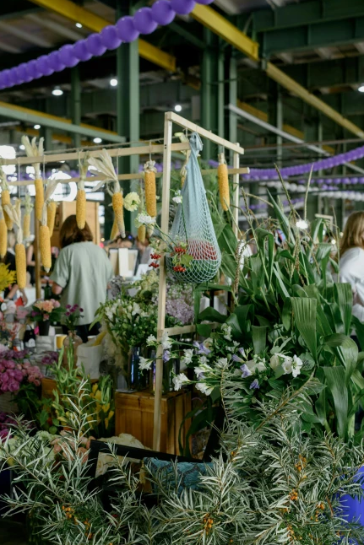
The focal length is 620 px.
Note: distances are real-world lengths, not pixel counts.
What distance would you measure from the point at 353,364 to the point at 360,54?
363 inches

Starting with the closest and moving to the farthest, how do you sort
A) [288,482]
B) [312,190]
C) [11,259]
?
[288,482], [11,259], [312,190]

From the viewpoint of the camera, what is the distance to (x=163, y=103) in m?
12.0

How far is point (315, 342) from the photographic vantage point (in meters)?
2.33

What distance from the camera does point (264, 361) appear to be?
2.21m

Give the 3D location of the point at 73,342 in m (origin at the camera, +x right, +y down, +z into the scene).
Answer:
(-0.54, 0.35, 3.04)

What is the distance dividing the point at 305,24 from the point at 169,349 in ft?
23.3

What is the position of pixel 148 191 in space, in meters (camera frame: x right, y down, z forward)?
(-0.14, -0.34, 2.60)

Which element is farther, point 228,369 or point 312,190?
point 312,190

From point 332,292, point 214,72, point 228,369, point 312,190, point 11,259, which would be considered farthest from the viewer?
point 312,190

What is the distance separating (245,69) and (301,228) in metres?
9.50

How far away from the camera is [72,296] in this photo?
4.21 m

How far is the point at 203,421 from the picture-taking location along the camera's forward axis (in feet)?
8.01

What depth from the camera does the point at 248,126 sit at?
48.0 ft

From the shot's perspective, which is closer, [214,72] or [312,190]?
[214,72]

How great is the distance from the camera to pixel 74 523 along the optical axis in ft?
4.92

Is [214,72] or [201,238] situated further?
[214,72]

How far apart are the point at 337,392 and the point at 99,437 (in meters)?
1.02

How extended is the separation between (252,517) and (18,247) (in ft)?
5.67

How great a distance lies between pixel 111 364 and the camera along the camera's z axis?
2.83 meters

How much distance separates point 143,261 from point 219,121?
358cm

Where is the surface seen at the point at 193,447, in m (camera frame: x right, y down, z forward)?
(0.05, 0.76, 2.68)

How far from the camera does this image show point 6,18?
314 inches
